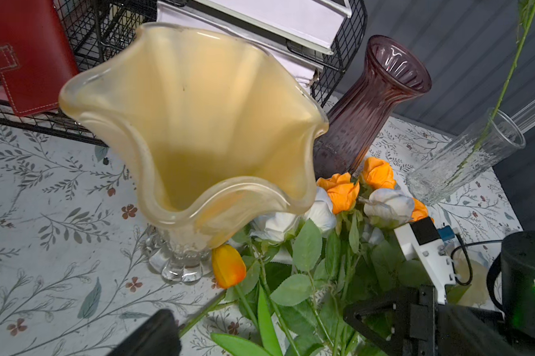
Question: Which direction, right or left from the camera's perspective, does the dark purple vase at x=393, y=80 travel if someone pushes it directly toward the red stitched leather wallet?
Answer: left

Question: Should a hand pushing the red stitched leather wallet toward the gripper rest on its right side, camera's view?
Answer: no

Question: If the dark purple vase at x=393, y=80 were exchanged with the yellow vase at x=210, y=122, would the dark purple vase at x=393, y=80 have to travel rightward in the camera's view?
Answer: no

